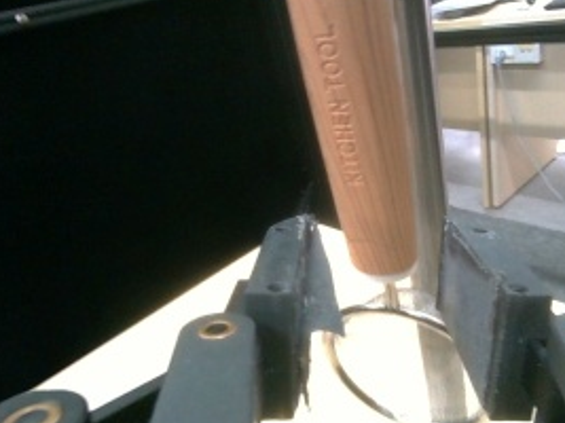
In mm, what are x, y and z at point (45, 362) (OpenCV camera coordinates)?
(-610, 395, 1256)

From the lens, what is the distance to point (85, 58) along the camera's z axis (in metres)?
1.20

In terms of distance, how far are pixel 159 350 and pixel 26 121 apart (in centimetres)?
82.0

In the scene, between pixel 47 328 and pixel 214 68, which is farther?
pixel 214 68

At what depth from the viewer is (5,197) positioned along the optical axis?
1143 mm

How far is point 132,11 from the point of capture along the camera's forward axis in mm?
1248

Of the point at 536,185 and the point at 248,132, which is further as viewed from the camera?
the point at 536,185

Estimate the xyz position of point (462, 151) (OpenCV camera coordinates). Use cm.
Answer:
(72.2, -24.2, 178.0)

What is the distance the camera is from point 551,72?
1.38 metres

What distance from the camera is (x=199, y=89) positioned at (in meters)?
1.39

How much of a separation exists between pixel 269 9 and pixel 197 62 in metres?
0.28

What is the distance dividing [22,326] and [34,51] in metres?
0.67

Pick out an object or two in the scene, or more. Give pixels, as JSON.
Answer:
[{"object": "handle", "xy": [362, 127]}]

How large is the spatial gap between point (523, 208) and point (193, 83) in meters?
1.29

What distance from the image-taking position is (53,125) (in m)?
1.18

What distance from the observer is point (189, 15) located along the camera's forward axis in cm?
133.9

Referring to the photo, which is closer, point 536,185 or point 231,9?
point 231,9

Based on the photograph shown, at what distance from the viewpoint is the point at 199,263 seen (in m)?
1.49
